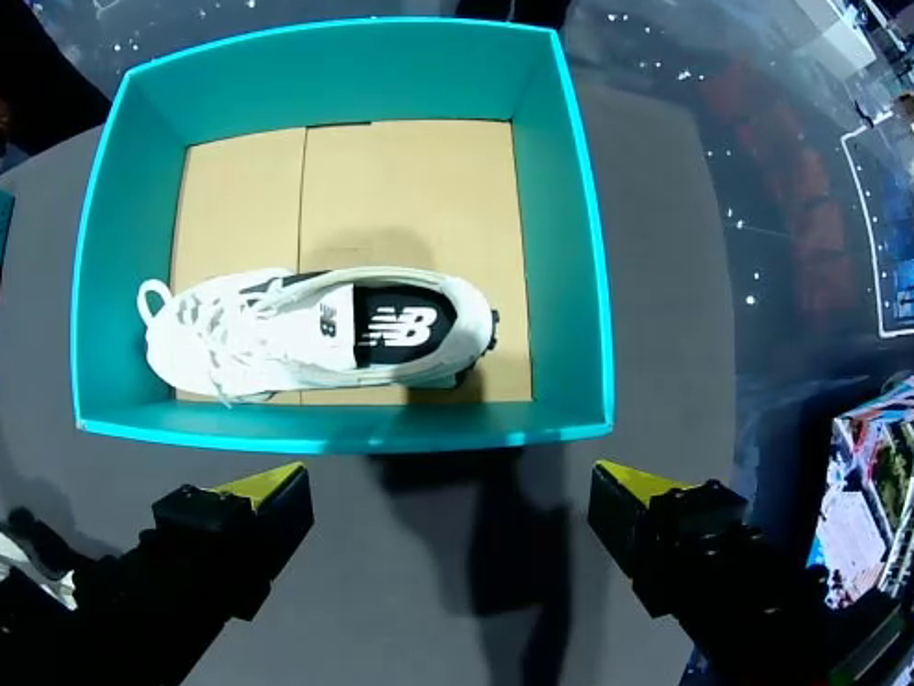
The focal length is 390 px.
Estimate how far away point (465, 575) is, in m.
0.336
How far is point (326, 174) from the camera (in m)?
0.345
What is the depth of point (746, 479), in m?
0.387
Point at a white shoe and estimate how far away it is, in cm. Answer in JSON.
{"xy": [315, 331], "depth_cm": 23.9}
